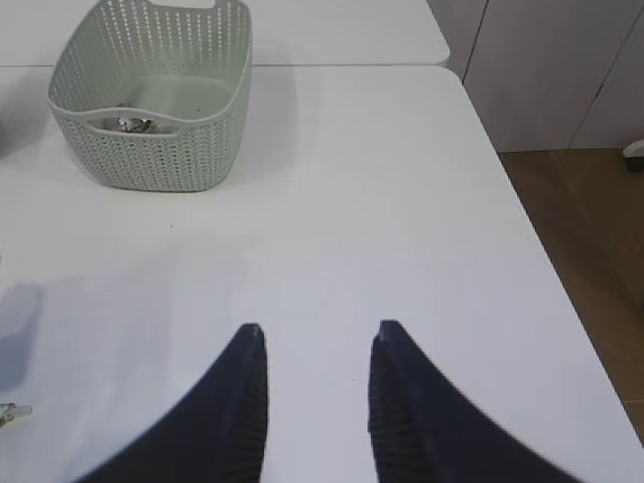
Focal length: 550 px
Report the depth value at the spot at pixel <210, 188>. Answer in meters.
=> 0.499 meters from the camera.
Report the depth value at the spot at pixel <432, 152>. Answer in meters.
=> 0.556 meters from the camera.
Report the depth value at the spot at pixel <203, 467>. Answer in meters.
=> 0.069 meters from the camera.
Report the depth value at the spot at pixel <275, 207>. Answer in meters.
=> 0.493 meters from the camera.
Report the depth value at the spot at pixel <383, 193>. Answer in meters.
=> 0.512 meters from the camera.
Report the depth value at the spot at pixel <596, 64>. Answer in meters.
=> 1.433 meters from the camera.
